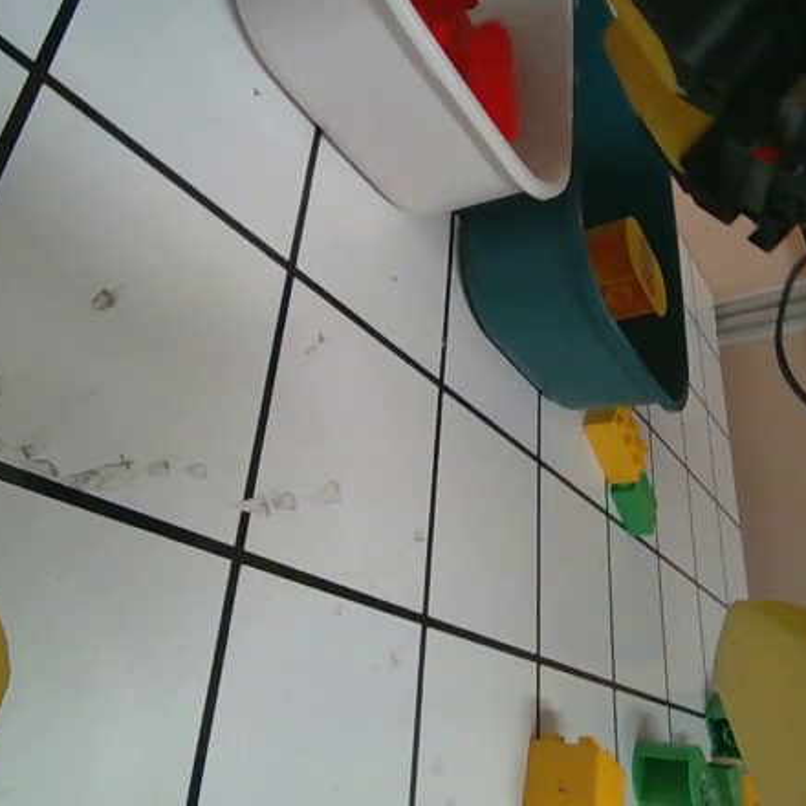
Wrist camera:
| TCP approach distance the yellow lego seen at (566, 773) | 12.8 centimetres |
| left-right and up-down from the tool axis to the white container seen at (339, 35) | 0.6 centimetres left, 6.5 centimetres up |
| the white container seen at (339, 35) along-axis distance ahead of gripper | 19.1 centimetres |
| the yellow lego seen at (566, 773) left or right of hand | Right |
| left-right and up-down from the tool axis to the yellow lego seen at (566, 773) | 9.0 centimetres right, 21.6 centimetres down |
